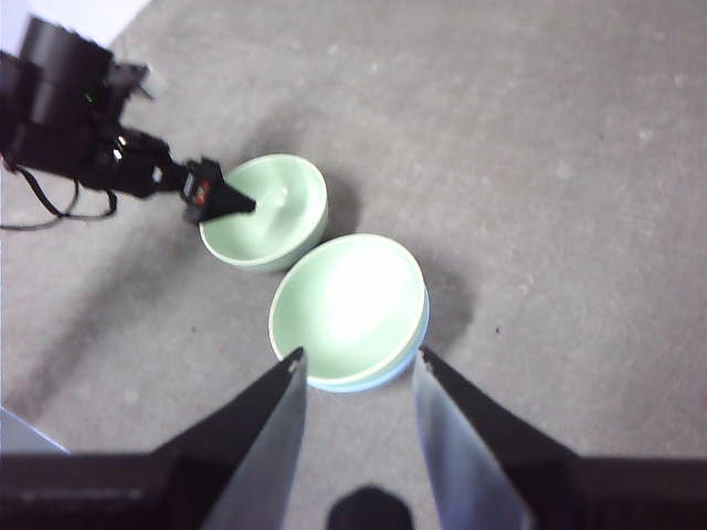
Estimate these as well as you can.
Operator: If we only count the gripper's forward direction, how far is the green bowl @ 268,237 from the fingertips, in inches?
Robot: 15.5
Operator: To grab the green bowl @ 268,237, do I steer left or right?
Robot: left
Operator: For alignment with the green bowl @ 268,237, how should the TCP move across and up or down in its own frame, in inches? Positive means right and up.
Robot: [-3.9, -3.8]
